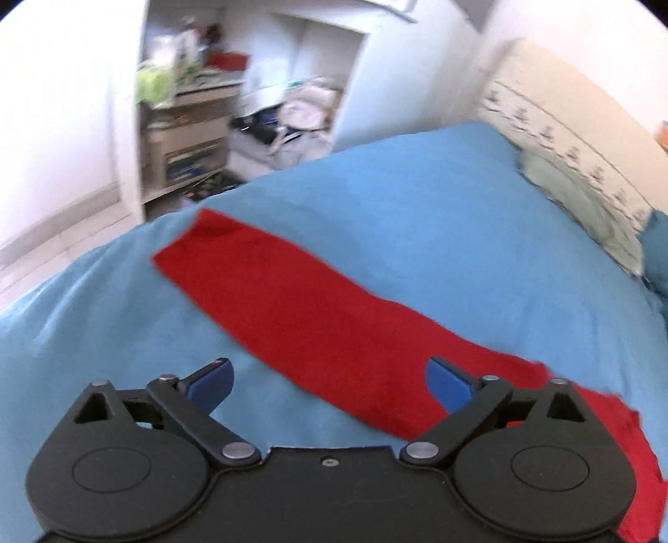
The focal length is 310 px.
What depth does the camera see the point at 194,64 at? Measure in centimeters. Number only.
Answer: 59.8
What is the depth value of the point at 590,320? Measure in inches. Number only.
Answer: 18.0
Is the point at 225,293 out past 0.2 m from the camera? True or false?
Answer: True.
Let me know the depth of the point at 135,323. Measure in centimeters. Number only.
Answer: 21.8
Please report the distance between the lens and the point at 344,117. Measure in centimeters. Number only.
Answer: 70.3
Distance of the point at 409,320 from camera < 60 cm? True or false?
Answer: True.
